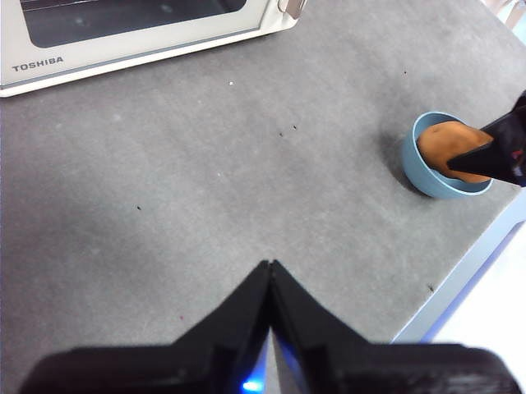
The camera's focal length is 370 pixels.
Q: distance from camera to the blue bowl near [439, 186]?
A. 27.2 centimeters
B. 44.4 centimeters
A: B
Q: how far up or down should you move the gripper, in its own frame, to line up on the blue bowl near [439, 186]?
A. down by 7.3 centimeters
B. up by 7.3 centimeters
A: A
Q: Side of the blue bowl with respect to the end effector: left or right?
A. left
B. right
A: B
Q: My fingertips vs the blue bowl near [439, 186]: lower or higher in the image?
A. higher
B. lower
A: B
